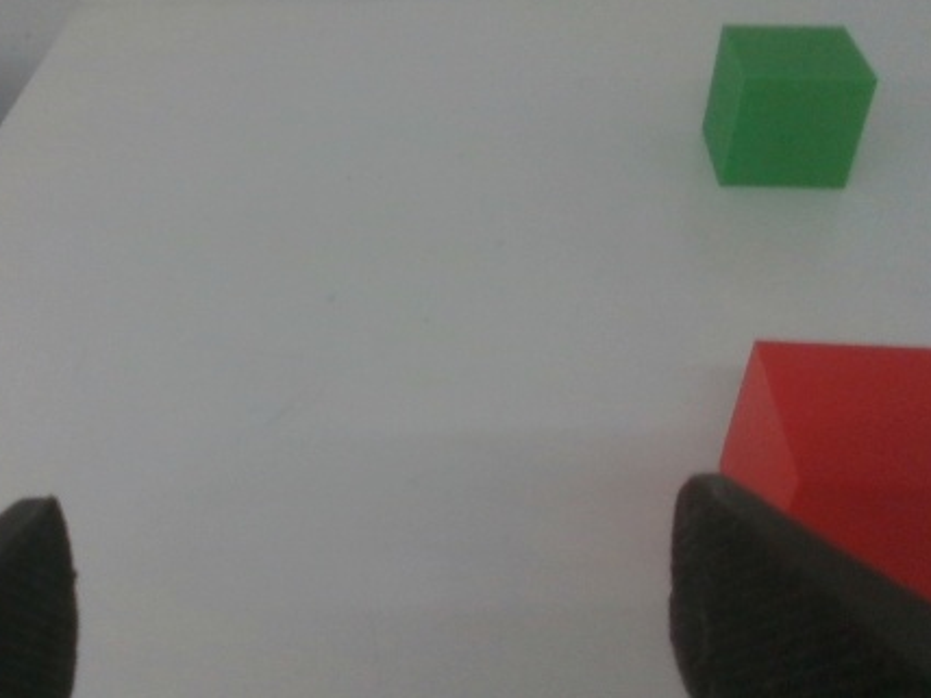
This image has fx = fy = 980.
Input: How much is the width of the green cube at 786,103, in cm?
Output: 6.2 centimeters
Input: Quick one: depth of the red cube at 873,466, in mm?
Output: 222 millimeters
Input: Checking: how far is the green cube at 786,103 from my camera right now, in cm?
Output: 38.9 centimeters
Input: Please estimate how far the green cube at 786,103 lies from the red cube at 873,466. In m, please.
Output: 0.210 meters
